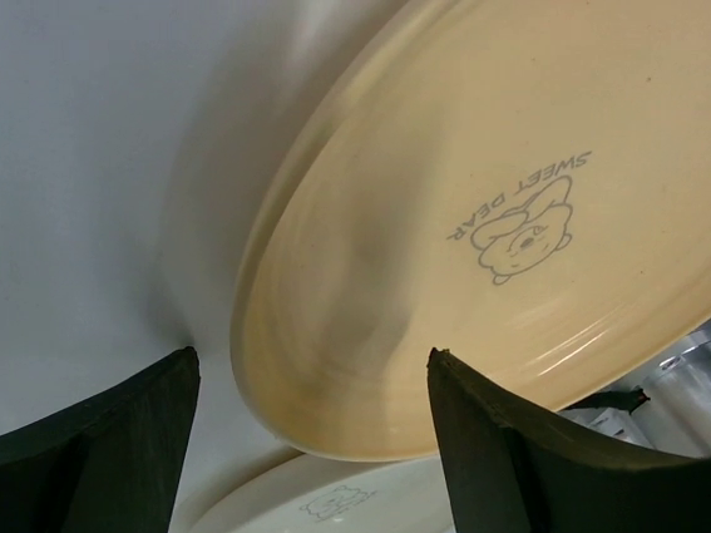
The gripper lines up with the pale yellow plate at column 500, row 195 by moving to the right.
The cream-white plate at column 314, row 523 is offset from the pale yellow plate at column 500, row 195, in the camera's directions, by 6.0 cm to the left, 16.6 cm down and 16.0 cm forward.
